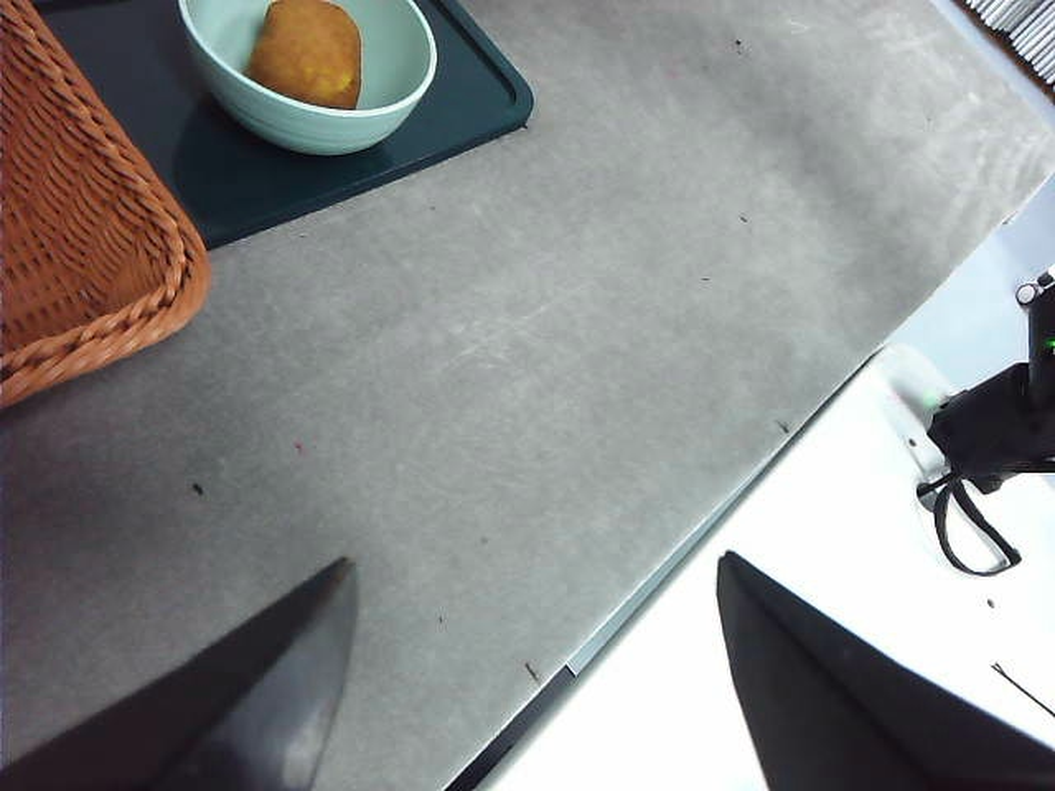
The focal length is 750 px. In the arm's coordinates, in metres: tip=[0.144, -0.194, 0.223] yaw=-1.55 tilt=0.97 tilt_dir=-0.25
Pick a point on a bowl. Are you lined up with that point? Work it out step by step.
Bowl: pixel (312, 124)
Going straight down, the gripper lands at: (350, 747)
Offset right in the image ≈ -0.060 m
Offset up in the image ≈ 0.254 m
Image right, in the arm's axes = (cos(yaw), sin(yaw)) = (cos(-1.55), sin(-1.55)) = (0.021, -1.000)
Image up, in the arm's axes = (-sin(yaw), cos(yaw)) = (1.000, 0.021)
Move = offset right × image right + offset up × image up = -0.060 × (0.021, -1.000) + 0.254 × (1.000, 0.021) = (0.253, 0.065) m
New position = tip + move = (0.144, -0.194) + (0.253, 0.065) = (0.397, -0.129) m
Distance to move = √(0.253² + 0.065²) = 0.261 m
Lined up (within 0.02 m)? 0.261 ≥ 0.02, so no
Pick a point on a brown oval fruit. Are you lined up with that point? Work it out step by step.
Brown oval fruit: pixel (309, 50)
Going straight down, the gripper lands at: (350, 747)
Offset right in the image ≈ -0.068 m
Offset up in the image ≈ 0.296 m
Image right, in the arm's axes = (cos(yaw), sin(yaw)) = (cos(-1.55), sin(-1.55)) = (0.021, -1.000)
Image up, in the arm's axes = (-sin(yaw), cos(yaw)) = (1.000, 0.021)
Move = offset right × image right + offset up × image up = -0.068 × (0.021, -1.000) + 0.296 × (1.000, 0.021) = (0.295, 0.074) m
New position = tip + move = (0.144, -0.194) + (0.295, 0.074) = (0.439, -0.120) m
Distance to move = √(0.295² + 0.074²) = 0.304 m
Lined up (within 0.02 m)? 0.304 ≥ 0.02, so no
